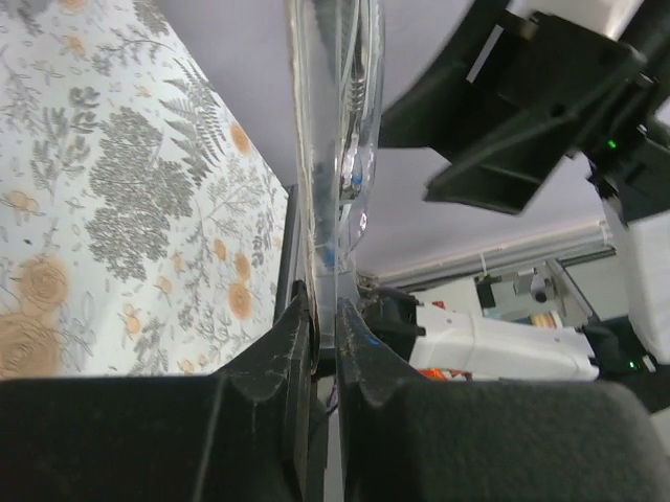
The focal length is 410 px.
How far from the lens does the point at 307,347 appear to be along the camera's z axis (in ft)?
0.365

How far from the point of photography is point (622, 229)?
0.345 meters

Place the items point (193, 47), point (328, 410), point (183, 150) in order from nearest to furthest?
point (183, 150)
point (193, 47)
point (328, 410)

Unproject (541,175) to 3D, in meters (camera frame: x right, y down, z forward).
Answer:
(0.125, -0.046, 0.237)

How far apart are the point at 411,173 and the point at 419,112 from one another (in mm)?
407

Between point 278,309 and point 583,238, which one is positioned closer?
point 278,309

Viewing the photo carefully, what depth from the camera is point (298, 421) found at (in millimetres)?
92

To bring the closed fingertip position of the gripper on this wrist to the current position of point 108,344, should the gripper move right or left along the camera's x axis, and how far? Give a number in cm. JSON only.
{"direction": "left", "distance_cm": 14.2}

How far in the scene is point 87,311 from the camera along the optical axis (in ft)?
0.852

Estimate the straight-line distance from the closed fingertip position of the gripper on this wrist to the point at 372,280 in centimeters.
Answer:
71.1

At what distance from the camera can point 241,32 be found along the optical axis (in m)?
0.484

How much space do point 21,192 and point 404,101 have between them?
235 millimetres

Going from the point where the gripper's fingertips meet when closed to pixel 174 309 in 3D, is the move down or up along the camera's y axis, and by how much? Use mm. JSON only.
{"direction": "down", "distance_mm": 26}

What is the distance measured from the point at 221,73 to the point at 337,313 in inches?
19.16

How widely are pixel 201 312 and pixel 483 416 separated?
13.95 inches

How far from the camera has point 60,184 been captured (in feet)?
0.868

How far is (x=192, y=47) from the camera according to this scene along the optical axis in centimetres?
49.4

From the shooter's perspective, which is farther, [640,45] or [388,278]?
[388,278]

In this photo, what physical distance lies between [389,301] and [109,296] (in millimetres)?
292

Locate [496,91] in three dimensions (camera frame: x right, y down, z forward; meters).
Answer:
(0.107, -0.102, 0.255)

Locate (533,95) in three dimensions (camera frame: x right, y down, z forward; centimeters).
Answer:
(12.2, -9.4, 23.9)

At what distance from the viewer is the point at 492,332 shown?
1.437 feet

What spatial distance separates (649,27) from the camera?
0.231 metres

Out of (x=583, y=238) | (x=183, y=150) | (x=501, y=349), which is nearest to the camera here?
(x=183, y=150)

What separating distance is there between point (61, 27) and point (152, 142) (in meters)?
0.101

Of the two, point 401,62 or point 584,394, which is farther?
point 401,62

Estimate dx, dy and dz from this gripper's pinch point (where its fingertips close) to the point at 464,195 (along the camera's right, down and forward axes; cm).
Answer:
(7.7, -5.1, 7.6)
